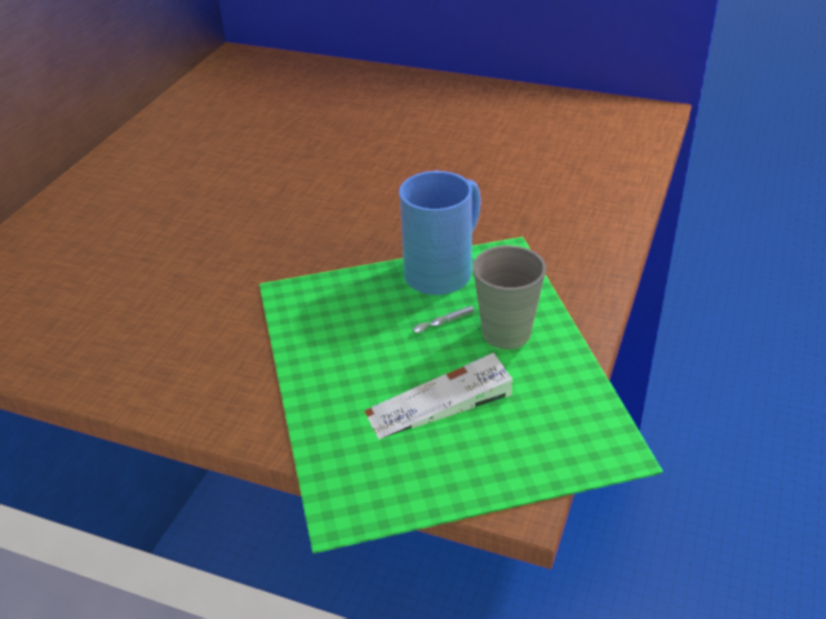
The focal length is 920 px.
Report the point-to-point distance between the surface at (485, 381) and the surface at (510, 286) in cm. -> About 12.3cm
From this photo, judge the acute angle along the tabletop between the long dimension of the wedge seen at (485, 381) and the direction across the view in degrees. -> About 22°
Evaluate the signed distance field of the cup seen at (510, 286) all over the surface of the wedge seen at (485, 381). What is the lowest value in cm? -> About 2.9cm
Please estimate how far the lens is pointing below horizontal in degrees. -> About 40°
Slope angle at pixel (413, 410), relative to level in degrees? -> About 9°
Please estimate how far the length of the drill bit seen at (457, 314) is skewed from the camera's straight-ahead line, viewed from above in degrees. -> About 65°
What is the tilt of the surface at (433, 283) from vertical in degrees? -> About 0°
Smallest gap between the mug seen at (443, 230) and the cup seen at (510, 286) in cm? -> About 5.2cm
